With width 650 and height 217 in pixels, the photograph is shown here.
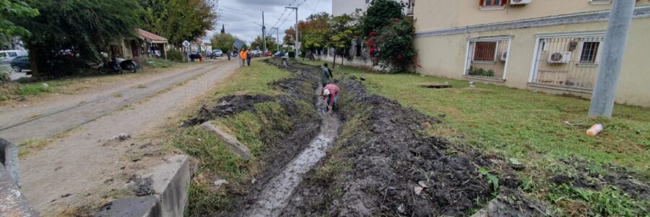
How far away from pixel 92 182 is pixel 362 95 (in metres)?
7.08

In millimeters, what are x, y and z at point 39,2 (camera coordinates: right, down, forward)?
(-11075, -4102, 11305)

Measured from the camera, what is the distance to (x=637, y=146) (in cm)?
417

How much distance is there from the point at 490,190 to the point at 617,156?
93.4 inches

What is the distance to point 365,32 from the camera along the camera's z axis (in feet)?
70.8

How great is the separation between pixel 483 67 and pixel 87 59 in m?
19.6

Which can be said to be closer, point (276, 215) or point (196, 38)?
point (276, 215)

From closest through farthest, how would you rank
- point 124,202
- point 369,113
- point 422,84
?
point 124,202 < point 369,113 < point 422,84

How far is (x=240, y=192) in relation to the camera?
4.20 m

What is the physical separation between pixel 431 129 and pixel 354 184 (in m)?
2.32

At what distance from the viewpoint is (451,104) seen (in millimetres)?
7594

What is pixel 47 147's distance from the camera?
4.12 metres

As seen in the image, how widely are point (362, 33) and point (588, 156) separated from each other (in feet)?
64.0

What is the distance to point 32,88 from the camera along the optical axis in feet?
28.0

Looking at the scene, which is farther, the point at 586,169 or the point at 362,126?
the point at 362,126

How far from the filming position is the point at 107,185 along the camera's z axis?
9.99ft

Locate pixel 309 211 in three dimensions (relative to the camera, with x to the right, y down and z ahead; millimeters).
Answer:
(-192, 1274, 3609)

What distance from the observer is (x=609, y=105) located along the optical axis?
5.53m

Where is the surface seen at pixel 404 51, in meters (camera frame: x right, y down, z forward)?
(4.77, -3.42, 17.59)

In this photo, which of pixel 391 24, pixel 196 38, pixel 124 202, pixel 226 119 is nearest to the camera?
pixel 124 202

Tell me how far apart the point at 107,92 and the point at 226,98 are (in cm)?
474

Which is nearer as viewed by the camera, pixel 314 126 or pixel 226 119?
pixel 226 119

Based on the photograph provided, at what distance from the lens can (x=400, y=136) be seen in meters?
4.67
